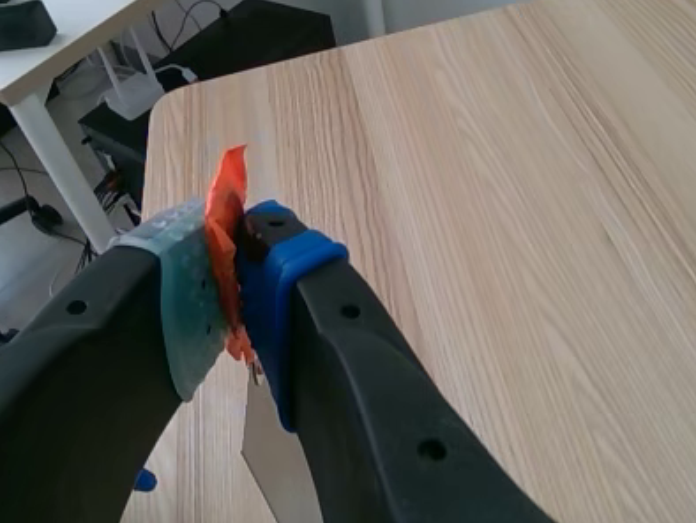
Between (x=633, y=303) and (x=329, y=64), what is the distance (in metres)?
0.37

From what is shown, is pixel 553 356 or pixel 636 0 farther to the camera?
pixel 636 0

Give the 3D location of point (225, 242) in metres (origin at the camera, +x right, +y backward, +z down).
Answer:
(-0.021, -0.116, -0.003)

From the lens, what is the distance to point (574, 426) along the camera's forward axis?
1.327 ft

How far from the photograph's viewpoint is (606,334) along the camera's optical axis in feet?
1.43

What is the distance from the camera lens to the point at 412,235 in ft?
1.69

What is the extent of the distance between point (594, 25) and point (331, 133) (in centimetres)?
26.6

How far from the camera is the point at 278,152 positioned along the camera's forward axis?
0.60m

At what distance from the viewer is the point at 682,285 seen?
0.45 metres

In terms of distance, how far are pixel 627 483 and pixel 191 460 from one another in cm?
24.9

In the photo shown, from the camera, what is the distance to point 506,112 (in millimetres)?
584

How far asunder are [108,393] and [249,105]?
23.58 inches

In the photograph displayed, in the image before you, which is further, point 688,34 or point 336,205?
point 688,34

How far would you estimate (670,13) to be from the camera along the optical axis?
24.84 inches

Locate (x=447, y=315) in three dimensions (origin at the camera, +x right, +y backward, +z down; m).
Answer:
(0.065, -0.467, 0.035)

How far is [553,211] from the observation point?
508 millimetres

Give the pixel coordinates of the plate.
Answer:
[281,472]
